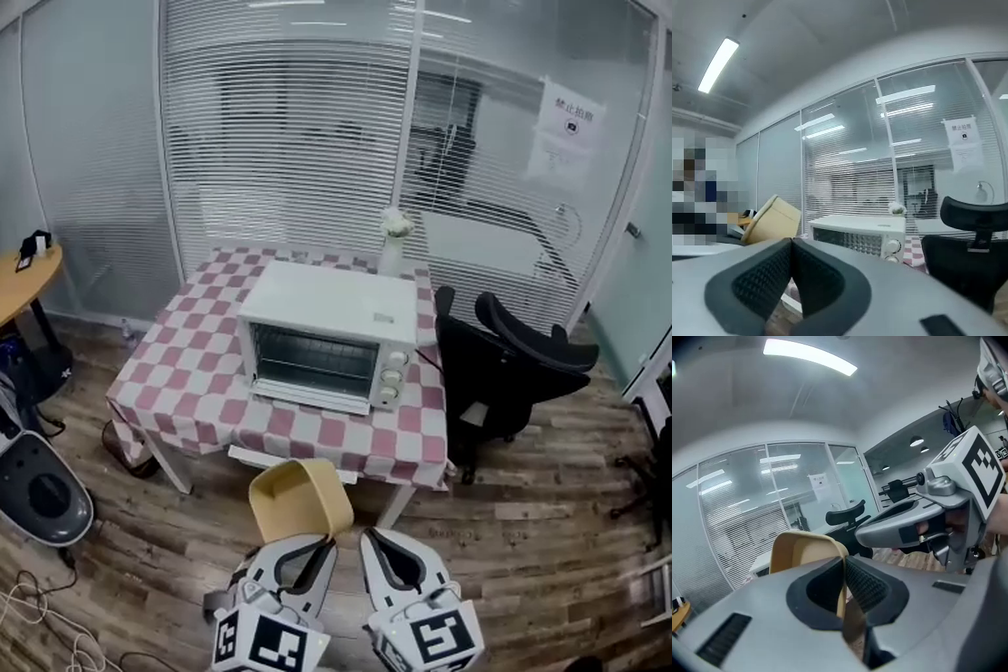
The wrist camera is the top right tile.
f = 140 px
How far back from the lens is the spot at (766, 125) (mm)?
Roughly 2221 mm from the viewpoint.
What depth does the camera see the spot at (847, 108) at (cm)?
160.4 cm, roughly.
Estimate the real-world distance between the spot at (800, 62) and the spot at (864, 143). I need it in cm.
Straight line: 196.5 cm.
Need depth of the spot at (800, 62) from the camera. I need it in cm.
It's roughly 206.5 cm from the lens.
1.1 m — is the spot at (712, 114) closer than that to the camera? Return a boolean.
false
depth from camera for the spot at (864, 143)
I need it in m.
The spot at (864, 143) sits about 1.476 m away.
